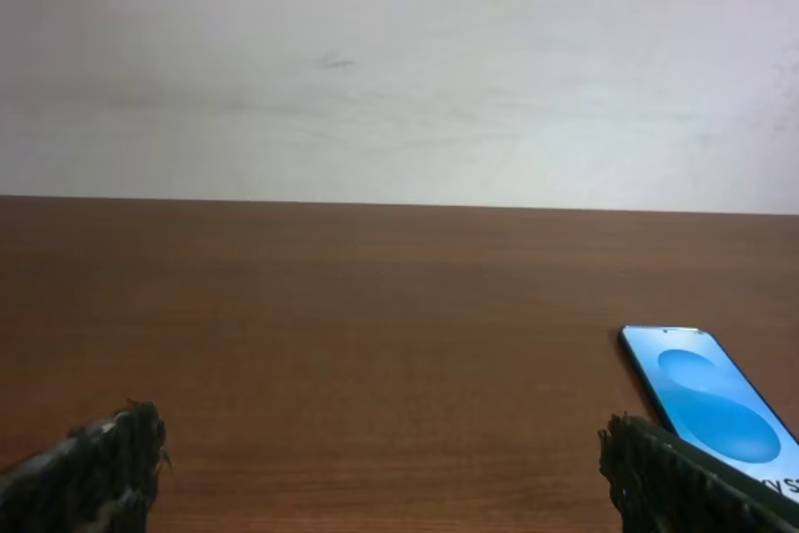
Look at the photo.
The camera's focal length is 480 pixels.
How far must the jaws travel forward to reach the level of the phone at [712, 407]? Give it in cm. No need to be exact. Around 18 cm forward.
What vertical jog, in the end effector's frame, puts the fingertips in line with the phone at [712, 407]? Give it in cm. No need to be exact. It's 15 cm down in the gripper's frame.
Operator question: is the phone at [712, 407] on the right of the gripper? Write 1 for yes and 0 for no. 1
